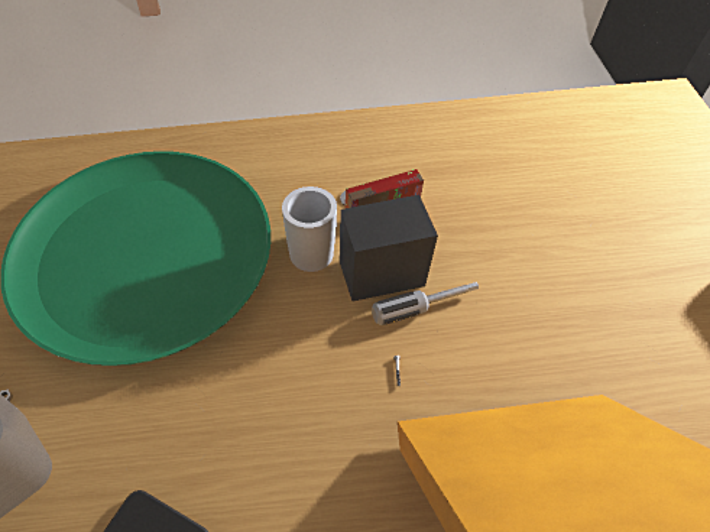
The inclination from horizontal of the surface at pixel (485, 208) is 0°.
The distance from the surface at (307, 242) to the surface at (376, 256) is 6.5cm.
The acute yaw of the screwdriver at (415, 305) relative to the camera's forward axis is 67°.
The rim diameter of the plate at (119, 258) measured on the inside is 24.5cm.
